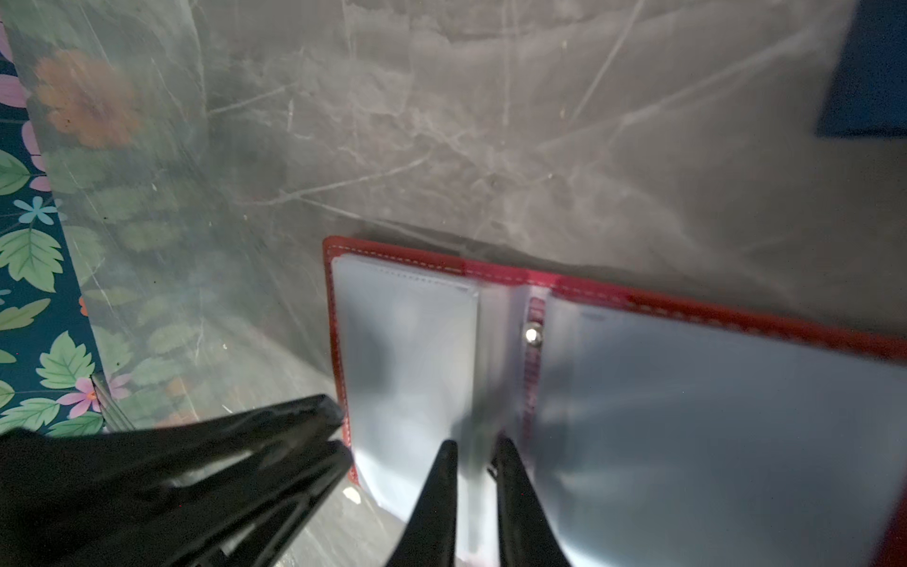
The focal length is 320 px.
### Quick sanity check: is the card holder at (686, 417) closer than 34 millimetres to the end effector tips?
No

